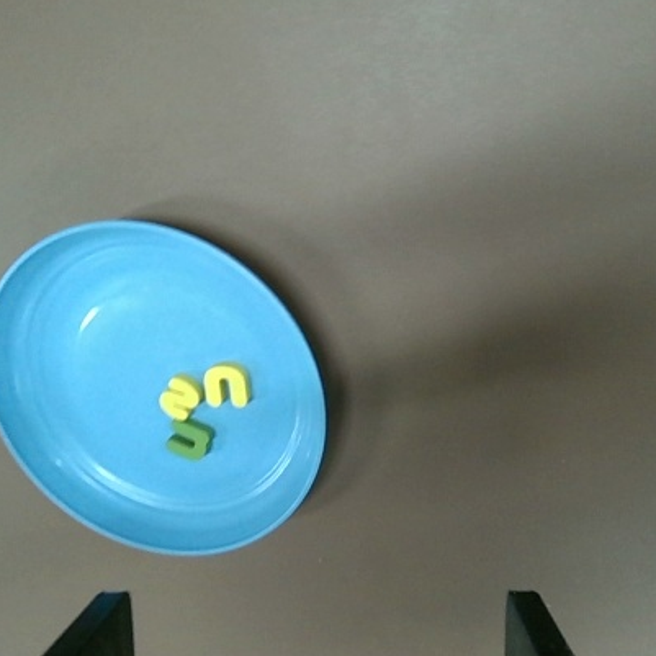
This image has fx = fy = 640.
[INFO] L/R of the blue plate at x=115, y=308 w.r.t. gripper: left
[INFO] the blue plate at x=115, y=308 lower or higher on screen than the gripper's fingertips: higher
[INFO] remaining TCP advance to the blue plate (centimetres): 19.0
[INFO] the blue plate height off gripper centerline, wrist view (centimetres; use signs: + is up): +7.7
